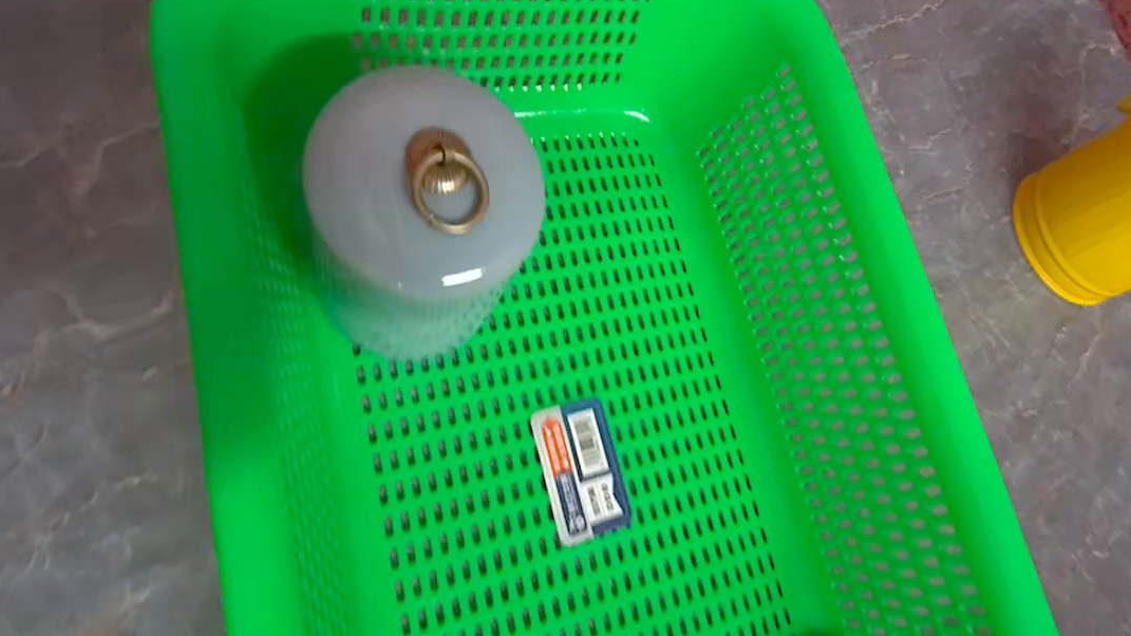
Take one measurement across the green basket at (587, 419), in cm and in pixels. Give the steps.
Real span ≈ 26.2 cm
Endpoints: (207, 468), (960, 372)
Apparent span = √((960 − 207)² + (468 − 372)²) = 759 px
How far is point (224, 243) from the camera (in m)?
0.20
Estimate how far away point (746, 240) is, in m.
0.36
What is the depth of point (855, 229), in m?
0.30
